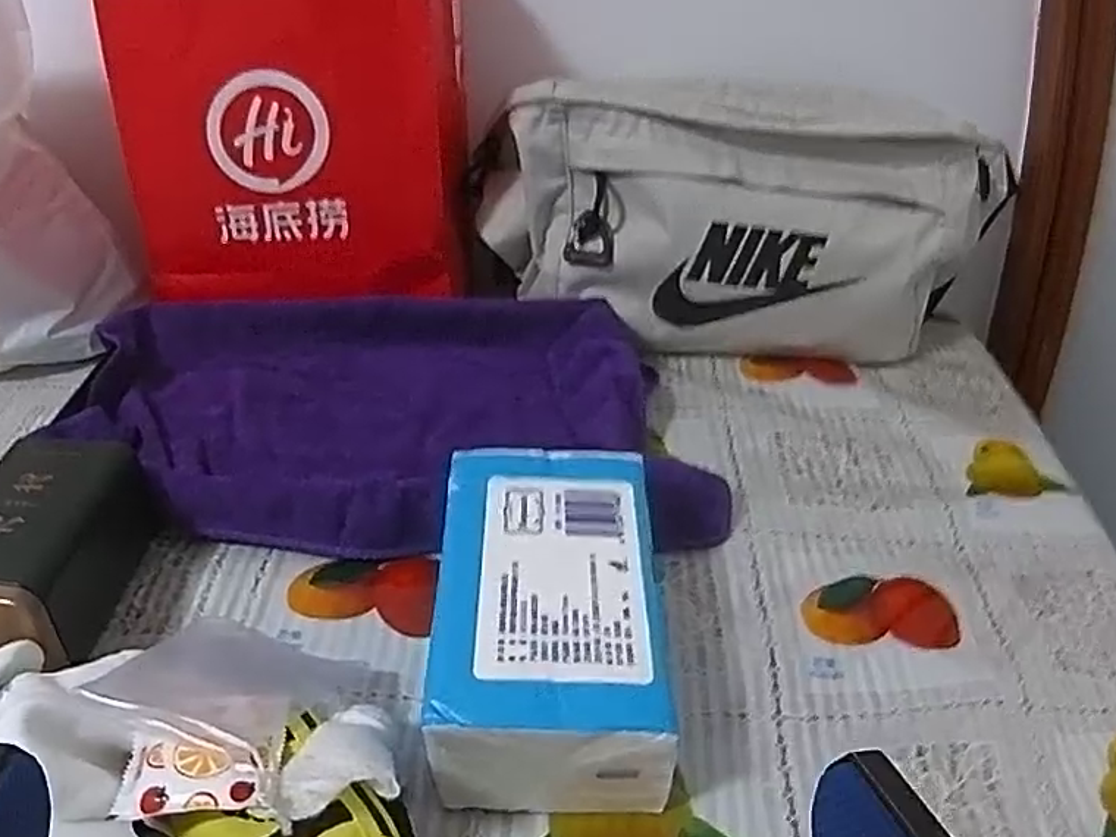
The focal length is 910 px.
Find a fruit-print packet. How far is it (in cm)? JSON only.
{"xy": [193, 767], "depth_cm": 29.8}
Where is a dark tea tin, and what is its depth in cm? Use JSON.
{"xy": [24, 569], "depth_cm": 36.3}
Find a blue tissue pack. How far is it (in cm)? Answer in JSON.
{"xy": [552, 620], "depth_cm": 32.9}
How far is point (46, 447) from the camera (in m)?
0.437
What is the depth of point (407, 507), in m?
0.436
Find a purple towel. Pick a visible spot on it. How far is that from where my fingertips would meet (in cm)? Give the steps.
Where the fingertips would meet: at (438, 742), depth: about 12.9 cm
Purple towel: at (369, 422), depth: about 54.2 cm
Ahead = object depth - fingertip depth = 54.2 - 12.9 = 41.3 cm
Right of the fingertips: about -3.8 cm
Down from the fingertips: about -7.9 cm
Straight-line distance = sqrt(ahead^2 + right^2 + down^2) = sqrt(41.3^2 + (-3.8)^2 + (-7.9)^2) = 42.2 cm
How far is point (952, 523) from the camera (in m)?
0.440
